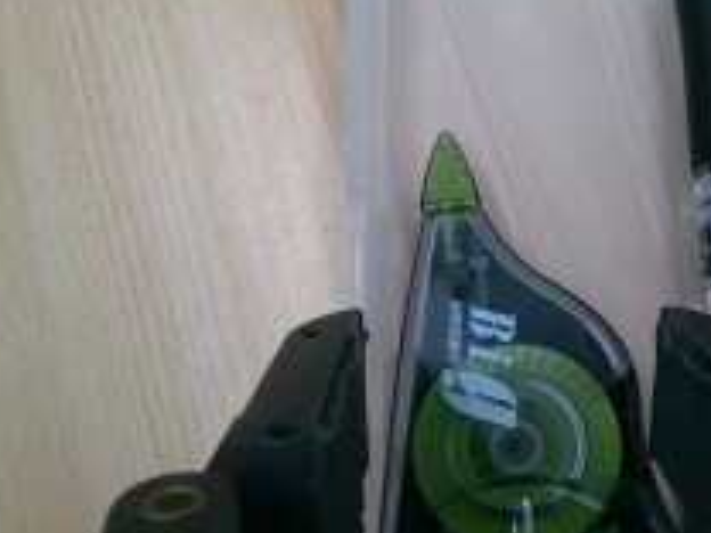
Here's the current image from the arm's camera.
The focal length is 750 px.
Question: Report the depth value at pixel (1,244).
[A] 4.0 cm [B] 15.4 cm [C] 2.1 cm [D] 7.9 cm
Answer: B

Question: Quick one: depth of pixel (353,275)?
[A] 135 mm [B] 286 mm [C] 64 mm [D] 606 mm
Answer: A

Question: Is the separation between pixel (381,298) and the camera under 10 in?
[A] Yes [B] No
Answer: A

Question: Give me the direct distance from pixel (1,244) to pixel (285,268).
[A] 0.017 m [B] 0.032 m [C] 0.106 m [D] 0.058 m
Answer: D

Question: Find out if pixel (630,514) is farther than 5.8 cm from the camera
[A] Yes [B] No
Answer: A

